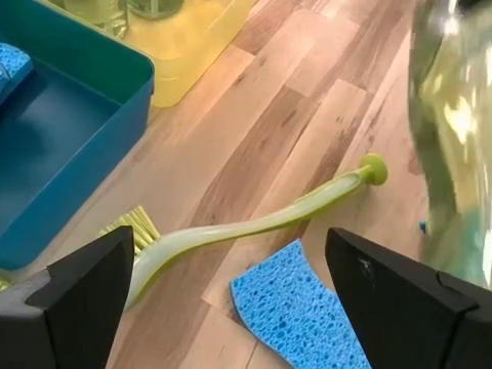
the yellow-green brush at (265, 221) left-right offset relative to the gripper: Right 3.8 cm.
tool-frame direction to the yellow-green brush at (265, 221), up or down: Down.
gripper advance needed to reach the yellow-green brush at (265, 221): 14.8 cm.
